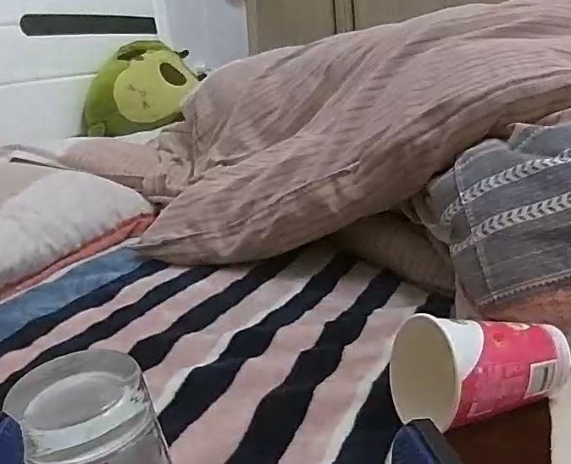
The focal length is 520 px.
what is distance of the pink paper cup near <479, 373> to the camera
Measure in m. 0.296 m
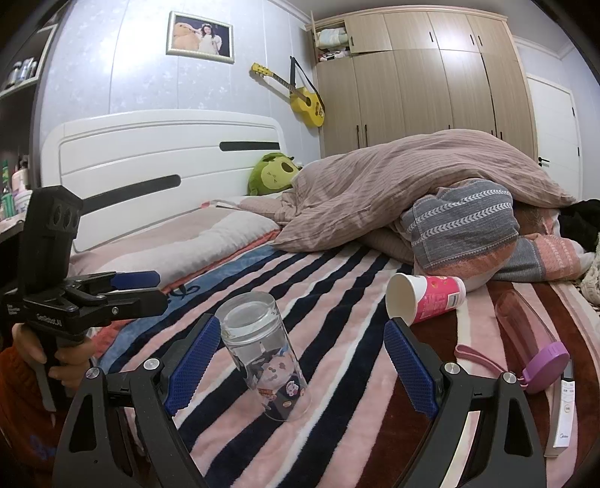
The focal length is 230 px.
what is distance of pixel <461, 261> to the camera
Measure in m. 0.337 m
